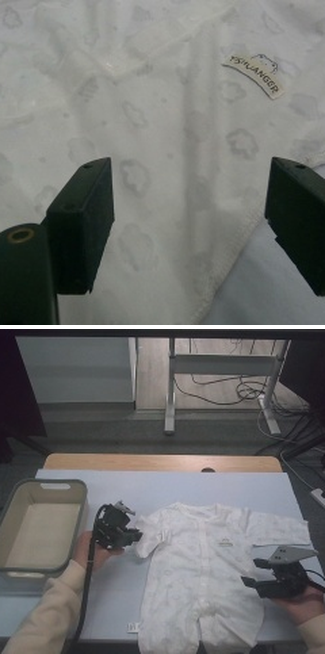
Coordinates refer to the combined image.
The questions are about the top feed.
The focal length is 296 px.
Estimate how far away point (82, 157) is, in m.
0.151
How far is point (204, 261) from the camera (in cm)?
12.3
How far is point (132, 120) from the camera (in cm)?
16.1
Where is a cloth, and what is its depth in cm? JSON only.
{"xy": [148, 102], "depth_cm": 16.8}
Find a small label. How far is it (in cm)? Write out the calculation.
Pixel: (255, 75)
Endpoints: (237, 53), (282, 87)
Size in pixels = sqrt((282 - 237)^2 + (87 - 53)^2) = 56 px
True size: about 3.5 cm
Depth = focal length * true size / size in pixels = 296 * 3.5 / 56 = 18.5 cm
